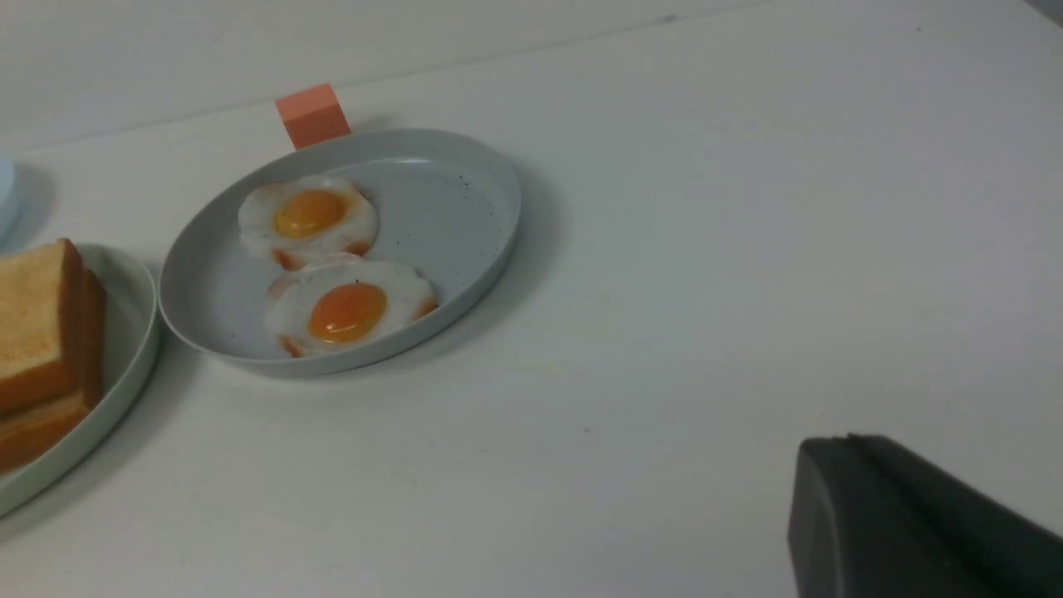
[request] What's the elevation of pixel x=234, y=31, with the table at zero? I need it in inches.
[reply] around 1.9 in
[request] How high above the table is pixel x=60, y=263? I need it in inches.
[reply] around 1.5 in
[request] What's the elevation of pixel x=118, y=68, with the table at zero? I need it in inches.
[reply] around 1.5 in
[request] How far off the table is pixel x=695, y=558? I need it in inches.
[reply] around 0.0 in
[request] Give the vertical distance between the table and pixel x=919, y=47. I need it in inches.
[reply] around 0.0 in
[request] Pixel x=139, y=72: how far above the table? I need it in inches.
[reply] around 1.3 in
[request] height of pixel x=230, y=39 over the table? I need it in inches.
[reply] around 1.7 in
